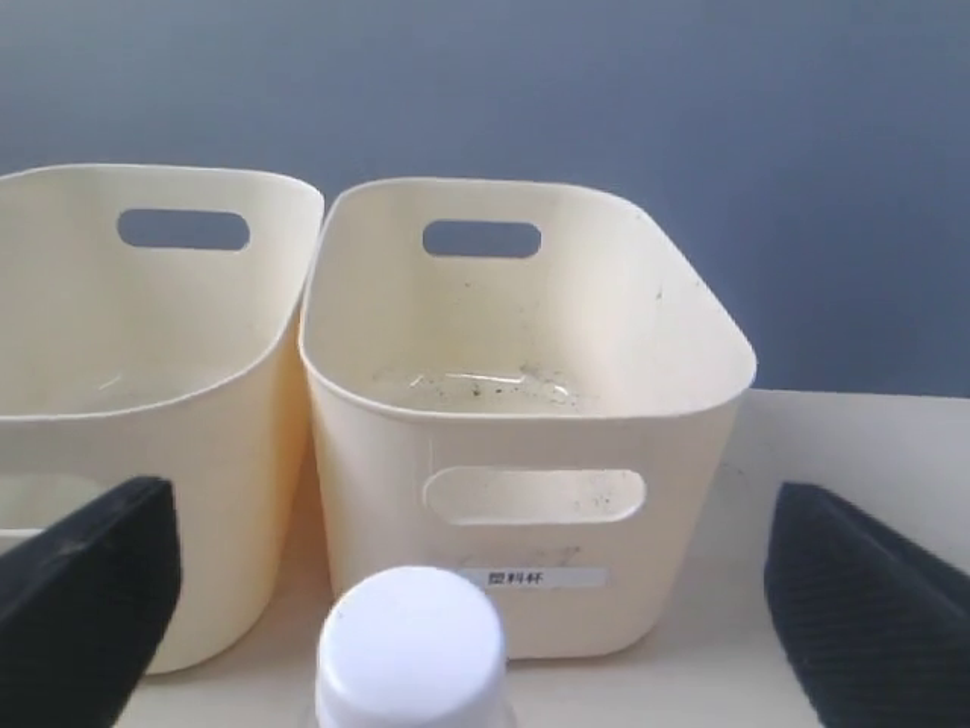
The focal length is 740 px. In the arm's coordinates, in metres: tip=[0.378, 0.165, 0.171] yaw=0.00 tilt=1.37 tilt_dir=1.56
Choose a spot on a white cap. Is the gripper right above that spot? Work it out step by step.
White cap: pixel (411, 645)
Spot straight below the gripper: (464, 700)
Error right in the image ≈ -0.011 m
Error up in the image ≈ 0.011 m
Image right, in the arm's axes = (cos(yaw), sin(yaw)) = (cos(0.00), sin(0.00)) = (1.000, 0.000)
Image up, in the arm's axes = (-sin(yaw), cos(yaw)) = (0.000, 1.000)
Move = error right × image right + error up × image up = -0.011 × (1.000, 0.000) + 0.011 × (0.000, 1.000) = (-0.011, 0.011) m
New position = tip + move = (0.378, 0.165) + (-0.011, 0.011) = (0.367, 0.176) m
Distance to move = √((-0.011)² + 0.011²) = 0.016 m
Lined up (within 0.02 m)? 0.016 < 0.02, so yes
